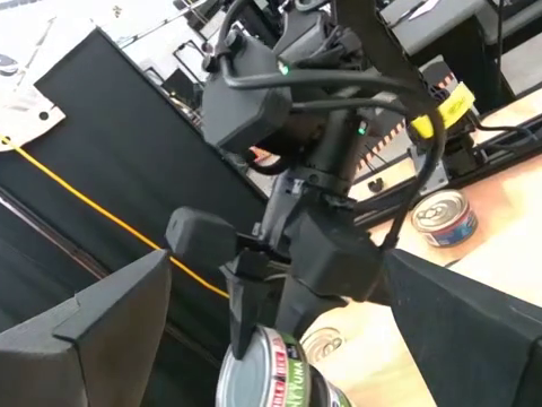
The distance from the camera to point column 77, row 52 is 166.2 centimetres.
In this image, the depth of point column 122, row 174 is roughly 174.1 centimetres.
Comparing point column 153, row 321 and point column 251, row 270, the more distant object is point column 251, row 270.
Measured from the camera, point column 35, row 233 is 151.3 centimetres away.
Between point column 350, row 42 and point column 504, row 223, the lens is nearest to point column 350, row 42.
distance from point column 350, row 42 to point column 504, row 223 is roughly 40.7 centimetres
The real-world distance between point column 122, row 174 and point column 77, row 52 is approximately 61.2 centimetres.
